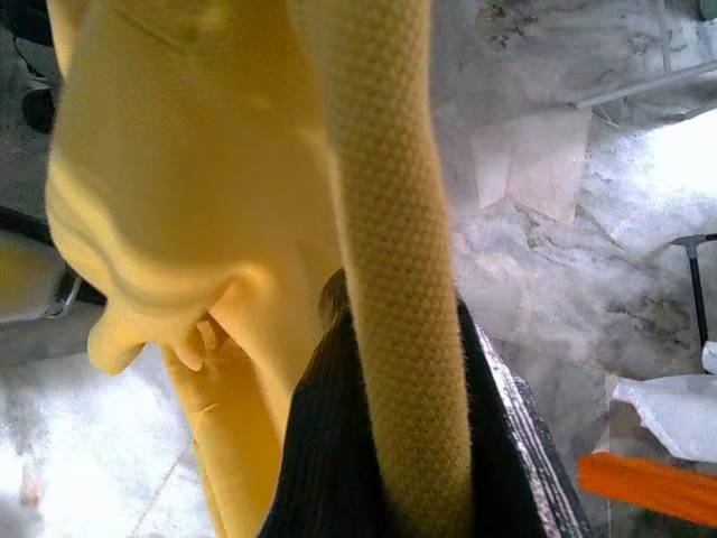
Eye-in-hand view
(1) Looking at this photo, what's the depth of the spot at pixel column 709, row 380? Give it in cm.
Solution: 78.9
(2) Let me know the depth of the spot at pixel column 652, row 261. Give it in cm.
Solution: 110.5
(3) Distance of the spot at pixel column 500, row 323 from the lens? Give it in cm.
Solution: 93.7
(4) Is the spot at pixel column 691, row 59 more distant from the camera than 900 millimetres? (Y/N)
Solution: Y.
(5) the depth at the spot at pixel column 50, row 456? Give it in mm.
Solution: 669
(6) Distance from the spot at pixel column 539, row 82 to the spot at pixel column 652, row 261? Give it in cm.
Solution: 52.0
